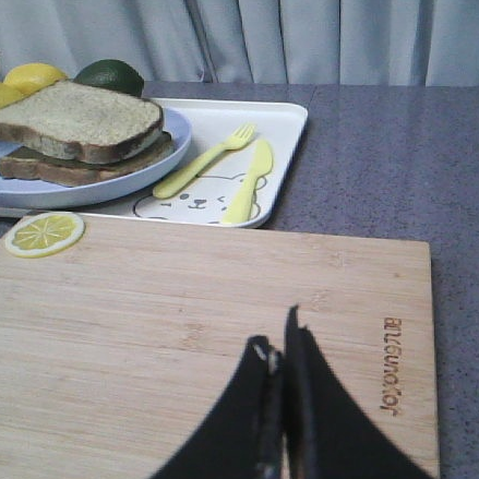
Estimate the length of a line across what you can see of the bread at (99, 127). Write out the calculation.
Actual span ~ 13.9 cm
Endpoints: (7, 106), (154, 140)
Span in pixels = sqrt((154 - 7)**2 + (140 - 106)**2) = 151 px
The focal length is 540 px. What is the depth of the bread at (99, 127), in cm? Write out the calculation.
Distance = focal length * actual span / span in pixels = 540 * 13.9 / 151 = 49.7 cm
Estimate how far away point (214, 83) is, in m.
0.755
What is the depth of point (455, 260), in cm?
40.1
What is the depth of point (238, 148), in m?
0.562
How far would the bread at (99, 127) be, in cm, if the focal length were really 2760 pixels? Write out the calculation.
Distance = focal length * actual span / span in pixels = 2760 * 13.9 / 151 = 254.1 cm
